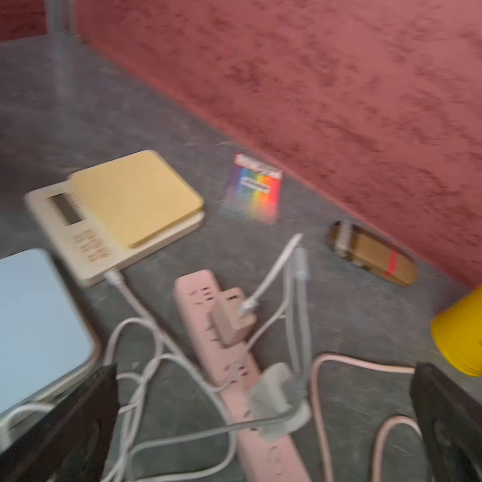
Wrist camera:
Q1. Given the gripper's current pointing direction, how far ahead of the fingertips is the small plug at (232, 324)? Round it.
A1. 16 cm

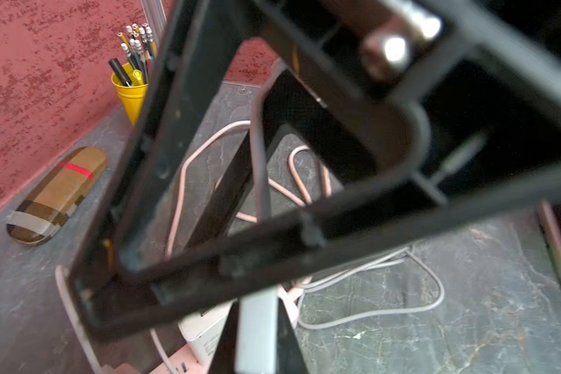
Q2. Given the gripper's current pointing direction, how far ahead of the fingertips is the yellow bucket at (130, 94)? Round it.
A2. 37 cm

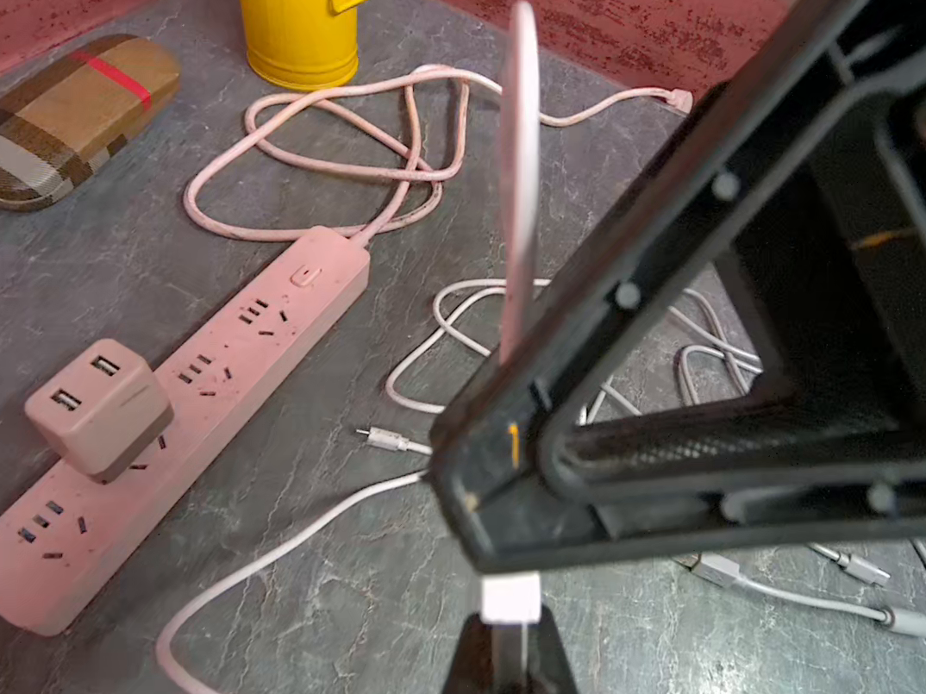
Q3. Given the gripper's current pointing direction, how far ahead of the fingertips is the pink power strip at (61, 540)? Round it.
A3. 11 cm

